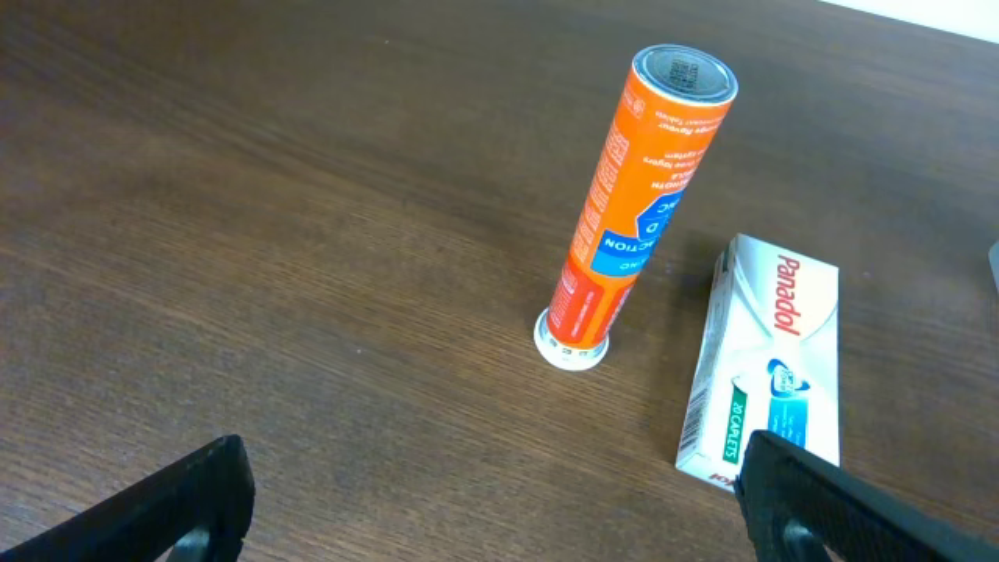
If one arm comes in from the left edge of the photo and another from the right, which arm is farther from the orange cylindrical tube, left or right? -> left
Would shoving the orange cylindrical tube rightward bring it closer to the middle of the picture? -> no
